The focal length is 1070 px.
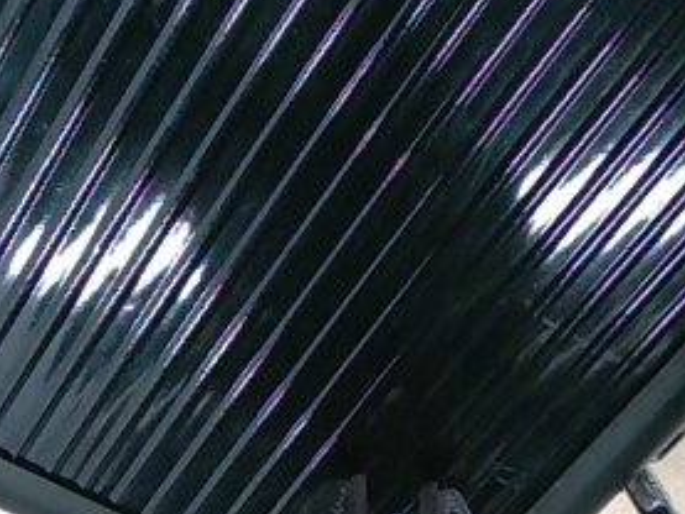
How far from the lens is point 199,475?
147 millimetres

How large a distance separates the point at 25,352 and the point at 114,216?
0.075 ft

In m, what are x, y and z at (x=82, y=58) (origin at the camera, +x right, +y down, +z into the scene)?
(-0.029, -0.022, 0.124)

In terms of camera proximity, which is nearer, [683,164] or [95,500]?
[683,164]

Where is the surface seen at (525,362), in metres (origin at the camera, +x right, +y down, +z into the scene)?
(0.024, 0.014, 0.138)

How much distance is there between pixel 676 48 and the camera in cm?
11.9

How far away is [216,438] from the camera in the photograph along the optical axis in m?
0.144

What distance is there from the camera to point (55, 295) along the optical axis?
136 mm

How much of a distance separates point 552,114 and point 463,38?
0.014 meters

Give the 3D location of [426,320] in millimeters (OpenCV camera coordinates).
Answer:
(11, 8, 136)

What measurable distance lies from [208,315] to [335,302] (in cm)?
1.6

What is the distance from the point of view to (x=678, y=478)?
8.99 inches

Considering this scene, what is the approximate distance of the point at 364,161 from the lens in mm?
127

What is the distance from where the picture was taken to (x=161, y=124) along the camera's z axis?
0.127 metres

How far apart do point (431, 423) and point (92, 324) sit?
0.150ft

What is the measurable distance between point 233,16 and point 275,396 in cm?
5.0

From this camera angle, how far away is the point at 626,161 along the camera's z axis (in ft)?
0.412

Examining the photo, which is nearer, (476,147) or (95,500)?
(476,147)

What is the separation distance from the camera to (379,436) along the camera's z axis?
144mm

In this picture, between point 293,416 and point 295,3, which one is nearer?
point 295,3
